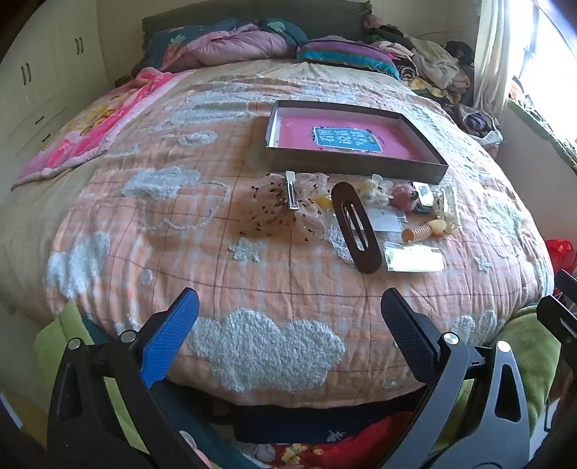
| distance camera to point (313, 166) | 308 mm. |
| farthest of point (426, 351) and point (277, 369) | Point (277, 369). |
| point (167, 304) depth (from camera) | 198 mm. |
| point (108, 150) distance from viewpoint | 395 mm. |
| distance between point (291, 272) and point (108, 150) | 545 mm. |
| point (291, 389) observed depth | 183 mm. |
| depth at point (291, 272) | 222 mm. |
